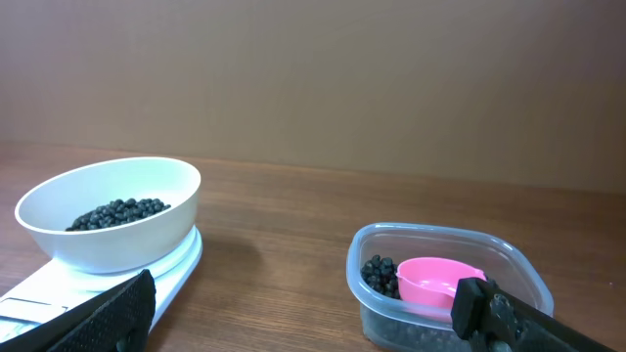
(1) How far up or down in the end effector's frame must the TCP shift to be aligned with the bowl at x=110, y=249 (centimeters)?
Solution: down 10.2 cm
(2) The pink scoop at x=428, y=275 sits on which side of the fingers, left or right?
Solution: right
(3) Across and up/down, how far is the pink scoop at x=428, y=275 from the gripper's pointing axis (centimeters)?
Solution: right 11.3 cm, down 14.1 cm
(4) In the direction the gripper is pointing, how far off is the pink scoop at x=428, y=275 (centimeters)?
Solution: 16.5 cm
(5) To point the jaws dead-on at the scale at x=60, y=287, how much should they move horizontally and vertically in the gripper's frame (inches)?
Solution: left 9.6 in, down 6.1 in
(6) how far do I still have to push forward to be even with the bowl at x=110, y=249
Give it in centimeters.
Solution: 14.9 cm
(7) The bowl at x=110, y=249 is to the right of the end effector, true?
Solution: no
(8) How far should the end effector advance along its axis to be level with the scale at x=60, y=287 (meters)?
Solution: 0.159 m
